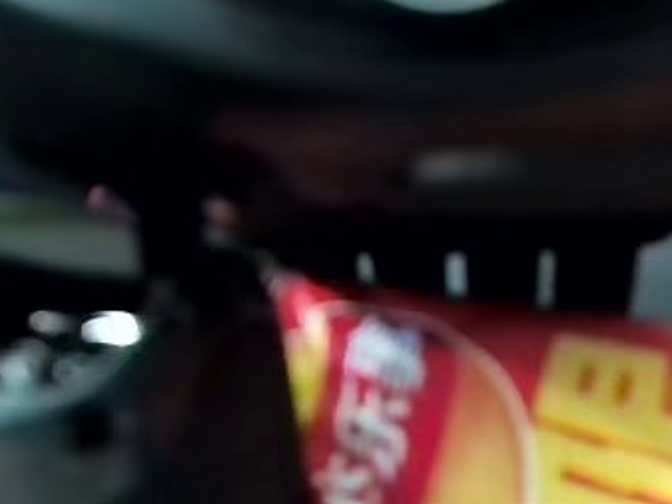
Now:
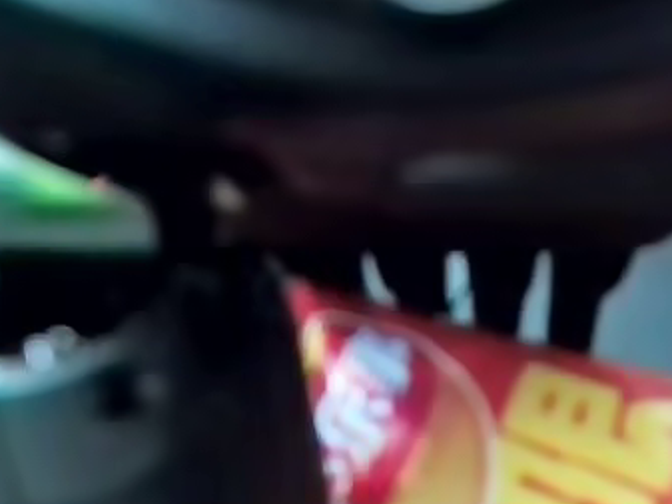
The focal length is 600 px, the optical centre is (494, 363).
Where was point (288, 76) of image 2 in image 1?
on the gripper
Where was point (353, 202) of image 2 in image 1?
on the gripper
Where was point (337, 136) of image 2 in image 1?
on the gripper
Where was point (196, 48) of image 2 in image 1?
on the gripper
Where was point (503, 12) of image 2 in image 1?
on the gripper
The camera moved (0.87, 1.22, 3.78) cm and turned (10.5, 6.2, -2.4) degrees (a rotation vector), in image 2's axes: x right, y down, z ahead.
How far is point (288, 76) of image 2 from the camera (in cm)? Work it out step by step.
Same point in image 1: it moves with the camera, so can't triangulate
Estimated depth ≈ 4.7 cm
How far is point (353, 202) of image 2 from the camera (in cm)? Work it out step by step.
Same point in image 1: it moves with the camera, so can't triangulate
Estimated depth ≈ 6.3 cm
